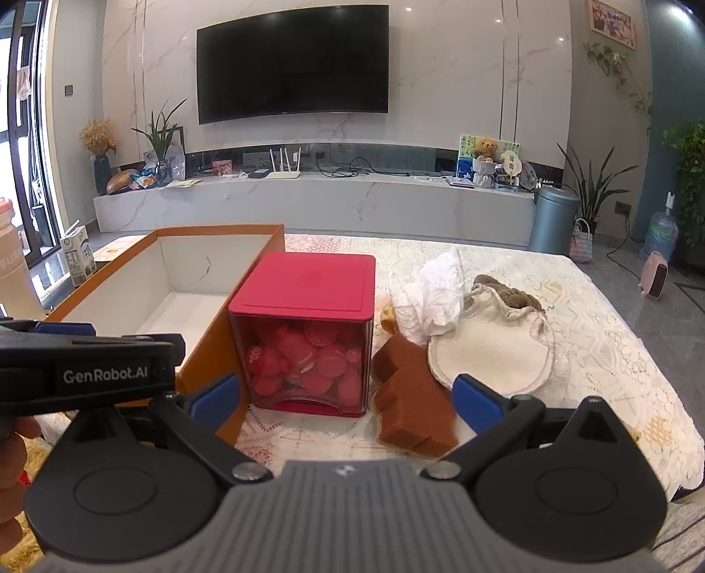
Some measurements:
How far is the brown sponge block at 414,410 to point 439,145? Tell me briefly.
Answer: The distance is about 1.90 meters.
Checking: how far is point 295,198 from the red-lidded container at 304,335? Tell me briefly.
Answer: Best guess: 1.68 meters.
What depth does the camera see the crumpled white tissue at 434,295 at? Tell me briefly.
Answer: Its depth is about 0.34 meters.
In this image, is the round cream cloth bag at 494,353 over 0.18 meters away from the camera?
Answer: Yes.
